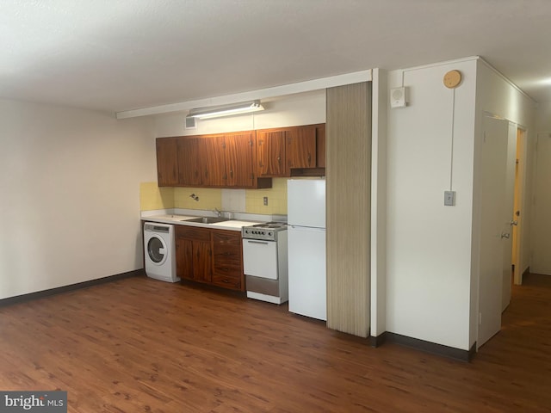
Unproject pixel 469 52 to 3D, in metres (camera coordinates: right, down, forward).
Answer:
(1.44, -1.14, 2.97)

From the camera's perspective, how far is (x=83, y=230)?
18.1ft

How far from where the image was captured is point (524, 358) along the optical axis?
333 cm

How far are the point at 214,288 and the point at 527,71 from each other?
14.1 feet

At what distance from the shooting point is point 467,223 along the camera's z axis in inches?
125

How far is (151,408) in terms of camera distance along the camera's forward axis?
2.69 meters

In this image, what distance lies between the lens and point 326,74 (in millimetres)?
3598

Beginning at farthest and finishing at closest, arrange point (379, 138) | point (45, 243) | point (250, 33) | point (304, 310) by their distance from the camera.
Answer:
1. point (45, 243)
2. point (304, 310)
3. point (379, 138)
4. point (250, 33)

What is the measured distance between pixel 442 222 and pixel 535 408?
141cm

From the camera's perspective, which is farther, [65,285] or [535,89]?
[65,285]

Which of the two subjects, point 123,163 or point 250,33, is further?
point 123,163

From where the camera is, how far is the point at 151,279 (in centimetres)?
602

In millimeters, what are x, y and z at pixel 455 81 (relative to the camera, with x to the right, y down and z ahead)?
(1413, -981, 3135)

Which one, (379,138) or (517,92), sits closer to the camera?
(379,138)

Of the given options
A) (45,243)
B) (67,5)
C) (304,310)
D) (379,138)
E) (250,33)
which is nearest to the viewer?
(67,5)

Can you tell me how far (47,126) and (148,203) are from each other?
179 centimetres

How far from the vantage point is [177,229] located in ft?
18.7

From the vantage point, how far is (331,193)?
381 centimetres

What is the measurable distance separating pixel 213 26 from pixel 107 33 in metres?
0.68

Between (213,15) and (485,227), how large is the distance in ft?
9.12

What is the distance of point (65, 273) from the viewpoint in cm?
535

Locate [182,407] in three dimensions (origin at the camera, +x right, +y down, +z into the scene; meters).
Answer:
(-0.62, 1.35, 2.69)

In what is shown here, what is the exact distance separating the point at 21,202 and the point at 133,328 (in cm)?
225
